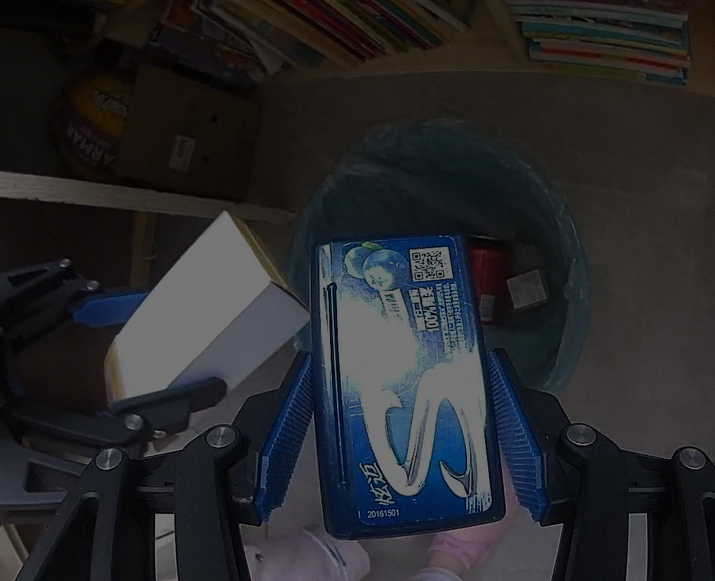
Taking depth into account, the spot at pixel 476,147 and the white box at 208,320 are 20 centimetres apart.
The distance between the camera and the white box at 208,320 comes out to 16 centimetres.
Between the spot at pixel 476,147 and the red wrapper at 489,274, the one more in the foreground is the spot at pixel 476,147.
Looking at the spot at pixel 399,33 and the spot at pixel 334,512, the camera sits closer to the spot at pixel 334,512.
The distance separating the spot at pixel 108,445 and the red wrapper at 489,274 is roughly 43 centimetres.
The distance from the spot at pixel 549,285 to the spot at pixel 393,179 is 24 centimetres.
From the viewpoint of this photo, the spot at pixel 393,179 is 33 centimetres away.
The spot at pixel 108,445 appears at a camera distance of 12 centimetres.
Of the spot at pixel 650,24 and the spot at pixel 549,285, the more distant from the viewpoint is the spot at pixel 549,285.
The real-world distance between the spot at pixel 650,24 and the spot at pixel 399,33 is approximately 36 centimetres.
